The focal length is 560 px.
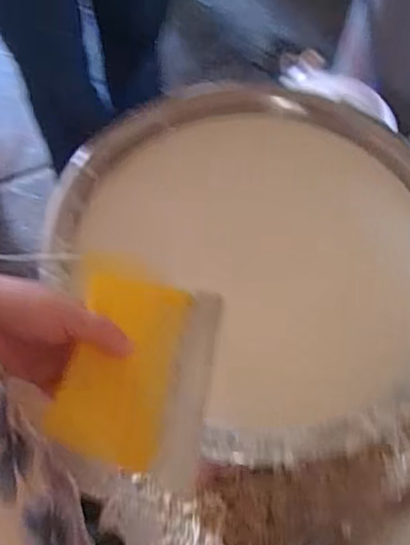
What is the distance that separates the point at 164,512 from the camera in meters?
1.229

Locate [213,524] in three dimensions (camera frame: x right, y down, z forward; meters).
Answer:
(0.019, 0.549, 1.209)

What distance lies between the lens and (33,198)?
5.657 ft

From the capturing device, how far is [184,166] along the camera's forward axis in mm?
895

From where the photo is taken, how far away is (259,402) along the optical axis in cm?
78.6

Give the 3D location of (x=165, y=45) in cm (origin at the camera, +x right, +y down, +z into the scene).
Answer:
(-14.1, -82.7, 207.6)

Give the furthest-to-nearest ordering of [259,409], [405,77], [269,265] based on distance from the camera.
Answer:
[405,77]
[269,265]
[259,409]

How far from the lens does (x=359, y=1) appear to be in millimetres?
1345

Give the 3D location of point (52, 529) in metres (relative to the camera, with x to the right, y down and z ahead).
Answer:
(-0.096, 0.163, 0.356)

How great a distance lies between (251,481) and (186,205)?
682 mm

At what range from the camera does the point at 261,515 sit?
3.943 ft

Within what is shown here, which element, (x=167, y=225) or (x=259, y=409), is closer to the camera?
(x=259, y=409)

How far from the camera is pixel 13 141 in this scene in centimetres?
171.4

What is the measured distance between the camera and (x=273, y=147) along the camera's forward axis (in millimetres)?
892

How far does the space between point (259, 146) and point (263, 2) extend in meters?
1.305

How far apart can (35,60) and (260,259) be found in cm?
148.6

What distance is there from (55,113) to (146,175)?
4.362ft

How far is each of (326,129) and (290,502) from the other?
2.599ft

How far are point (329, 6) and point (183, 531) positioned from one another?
1.580 metres

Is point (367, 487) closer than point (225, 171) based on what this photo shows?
No

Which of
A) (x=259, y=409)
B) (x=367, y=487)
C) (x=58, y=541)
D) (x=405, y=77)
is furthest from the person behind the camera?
(x=405, y=77)

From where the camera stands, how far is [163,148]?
35.61 inches

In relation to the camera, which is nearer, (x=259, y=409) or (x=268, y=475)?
(x=259, y=409)
